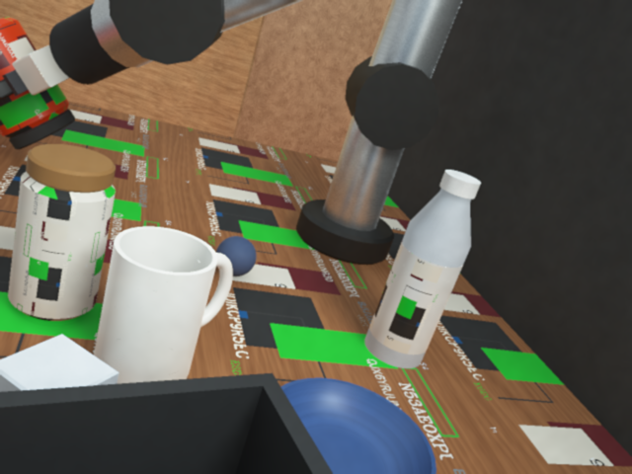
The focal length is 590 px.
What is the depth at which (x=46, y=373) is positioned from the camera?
1.034 ft

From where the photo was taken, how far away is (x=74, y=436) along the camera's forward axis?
274mm

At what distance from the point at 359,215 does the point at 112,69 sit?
312 mm

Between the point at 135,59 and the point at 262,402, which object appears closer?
the point at 262,402

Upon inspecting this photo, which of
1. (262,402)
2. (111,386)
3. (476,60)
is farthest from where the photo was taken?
(476,60)

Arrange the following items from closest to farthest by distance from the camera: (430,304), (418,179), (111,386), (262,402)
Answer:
1. (111,386)
2. (262,402)
3. (430,304)
4. (418,179)

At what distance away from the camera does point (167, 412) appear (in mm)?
292

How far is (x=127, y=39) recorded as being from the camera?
0.488 m

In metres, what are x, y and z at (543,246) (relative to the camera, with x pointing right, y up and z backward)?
(0.246, -0.010, -0.632)

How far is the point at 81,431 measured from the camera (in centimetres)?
27.4

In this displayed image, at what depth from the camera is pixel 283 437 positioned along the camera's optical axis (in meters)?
0.291

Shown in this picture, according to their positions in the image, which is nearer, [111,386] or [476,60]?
[111,386]

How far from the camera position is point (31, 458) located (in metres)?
0.268

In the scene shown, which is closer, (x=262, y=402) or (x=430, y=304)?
(x=262, y=402)

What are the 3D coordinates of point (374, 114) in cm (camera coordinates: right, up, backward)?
(6.3, 13.3, -63.2)

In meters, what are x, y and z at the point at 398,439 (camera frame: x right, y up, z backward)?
(0.057, -0.140, -0.404)

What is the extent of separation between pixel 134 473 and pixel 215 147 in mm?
727

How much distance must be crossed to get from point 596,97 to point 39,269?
0.539 metres

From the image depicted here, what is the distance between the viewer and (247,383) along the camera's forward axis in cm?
31.2

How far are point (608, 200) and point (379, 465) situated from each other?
0.346 meters

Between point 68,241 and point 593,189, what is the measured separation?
0.481 meters

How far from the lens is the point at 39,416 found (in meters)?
0.260

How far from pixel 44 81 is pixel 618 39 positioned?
22.10 inches
